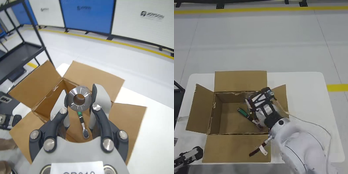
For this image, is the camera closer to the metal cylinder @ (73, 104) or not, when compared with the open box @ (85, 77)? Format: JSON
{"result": true}
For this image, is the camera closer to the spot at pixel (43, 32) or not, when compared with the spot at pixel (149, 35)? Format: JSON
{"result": false}
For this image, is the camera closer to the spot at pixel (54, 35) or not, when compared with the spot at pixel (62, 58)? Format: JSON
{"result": false}
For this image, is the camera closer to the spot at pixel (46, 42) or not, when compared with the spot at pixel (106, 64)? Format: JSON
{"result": false}
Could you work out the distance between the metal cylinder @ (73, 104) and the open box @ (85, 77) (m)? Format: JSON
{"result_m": 0.32}
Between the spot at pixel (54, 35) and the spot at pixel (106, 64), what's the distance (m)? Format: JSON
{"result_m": 2.09}
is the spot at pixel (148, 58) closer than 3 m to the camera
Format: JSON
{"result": true}
